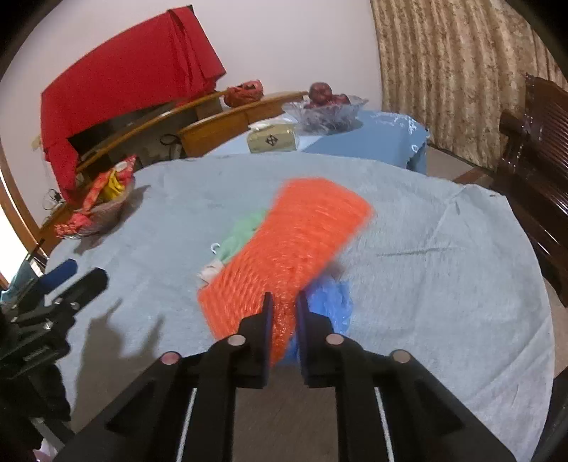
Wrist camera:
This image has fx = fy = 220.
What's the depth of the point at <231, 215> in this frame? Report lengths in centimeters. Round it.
The point at <231, 215> sits about 33 cm away.
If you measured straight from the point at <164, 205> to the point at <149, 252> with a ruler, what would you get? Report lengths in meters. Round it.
approx 0.16 m
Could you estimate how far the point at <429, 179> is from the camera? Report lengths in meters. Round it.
The point at <429, 179> sits about 0.29 m away.
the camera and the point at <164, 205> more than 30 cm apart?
Yes
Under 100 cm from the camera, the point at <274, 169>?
Yes
